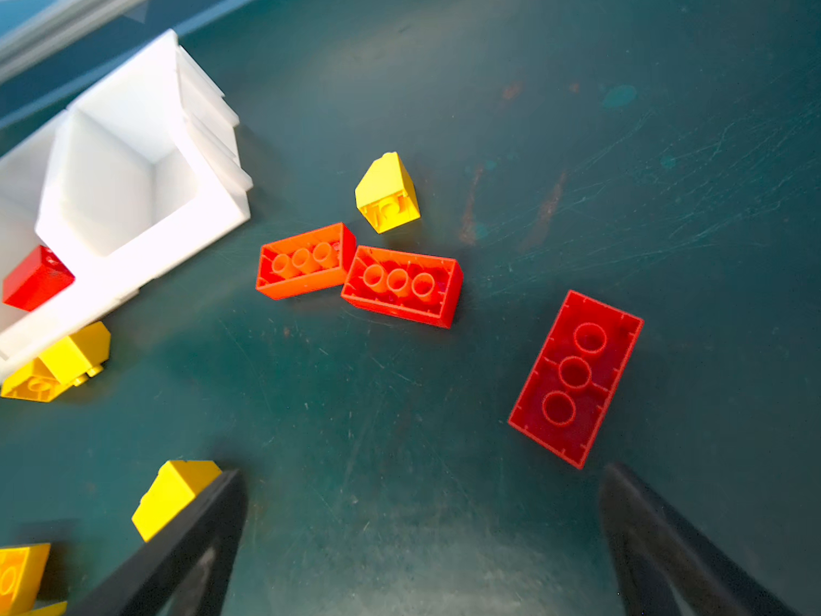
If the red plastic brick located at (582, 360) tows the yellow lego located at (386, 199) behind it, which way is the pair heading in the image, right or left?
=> right
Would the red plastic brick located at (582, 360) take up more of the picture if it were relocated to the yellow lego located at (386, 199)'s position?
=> no
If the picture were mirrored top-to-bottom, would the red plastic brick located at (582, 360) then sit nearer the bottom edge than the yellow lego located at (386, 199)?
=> no
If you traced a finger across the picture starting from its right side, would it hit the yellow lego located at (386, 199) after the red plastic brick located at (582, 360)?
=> yes
